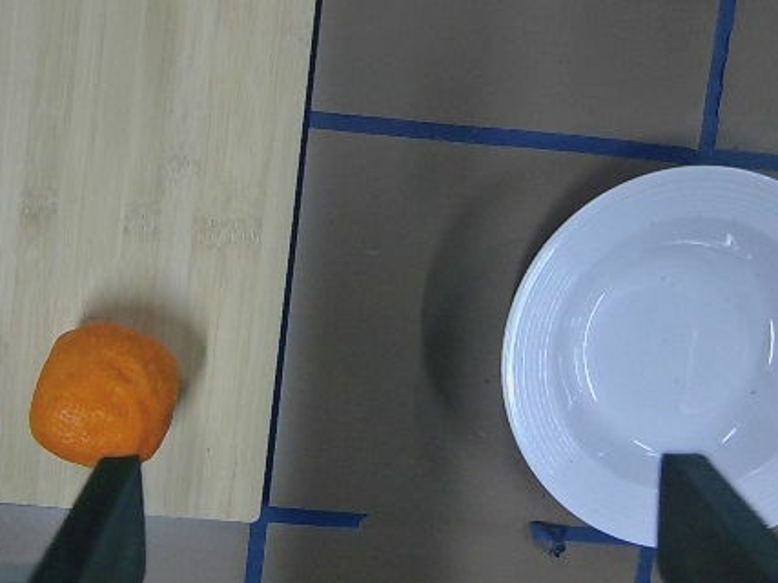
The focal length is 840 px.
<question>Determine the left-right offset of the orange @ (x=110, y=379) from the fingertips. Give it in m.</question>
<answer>left: 0.124 m</answer>
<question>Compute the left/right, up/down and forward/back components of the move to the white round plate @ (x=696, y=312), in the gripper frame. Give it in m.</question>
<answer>right: 0.207 m, down: 0.065 m and forward: 0.345 m</answer>
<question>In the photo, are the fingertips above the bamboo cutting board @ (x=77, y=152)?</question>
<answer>no</answer>
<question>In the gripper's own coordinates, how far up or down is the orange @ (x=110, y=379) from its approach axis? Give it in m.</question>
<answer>down: 0.075 m</answer>
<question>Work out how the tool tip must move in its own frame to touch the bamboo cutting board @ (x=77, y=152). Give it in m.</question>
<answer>left: 0.154 m, up: 0.034 m and forward: 0.316 m</answer>
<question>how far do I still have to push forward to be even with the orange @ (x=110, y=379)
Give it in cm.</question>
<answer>~25.7 cm</answer>
